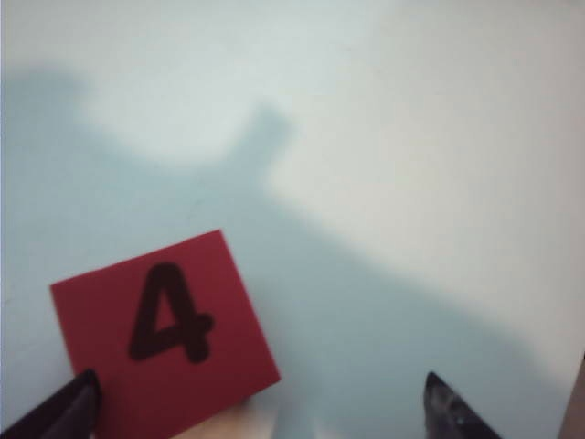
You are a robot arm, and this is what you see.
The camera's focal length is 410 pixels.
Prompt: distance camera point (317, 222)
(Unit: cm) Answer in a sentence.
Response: Along the camera's viewing axis, point (317, 222) is 20.5 centimetres out.

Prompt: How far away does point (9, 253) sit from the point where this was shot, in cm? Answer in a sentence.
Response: The camera is separated from point (9, 253) by 15.8 centimetres.

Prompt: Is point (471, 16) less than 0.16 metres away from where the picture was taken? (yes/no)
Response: No.

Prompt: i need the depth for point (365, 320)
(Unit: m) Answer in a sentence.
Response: Point (365, 320) lies at roughly 0.191 metres from the camera.

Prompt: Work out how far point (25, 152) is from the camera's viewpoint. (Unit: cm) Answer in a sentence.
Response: In this image, the depth of point (25, 152) is roughly 17.5 centimetres.

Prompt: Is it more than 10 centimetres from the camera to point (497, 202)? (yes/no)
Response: Yes.

